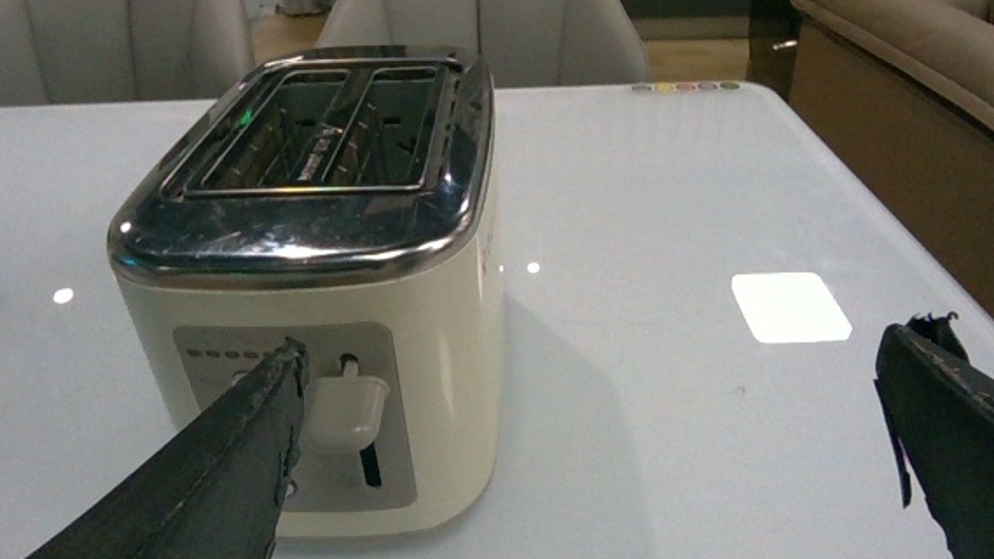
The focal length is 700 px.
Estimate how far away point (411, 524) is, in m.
0.317
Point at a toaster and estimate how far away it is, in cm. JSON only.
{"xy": [322, 273], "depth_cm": 24.6}
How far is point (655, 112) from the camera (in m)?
0.811
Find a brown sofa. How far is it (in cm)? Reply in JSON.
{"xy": [942, 98], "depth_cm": 118.0}
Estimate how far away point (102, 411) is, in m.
0.435
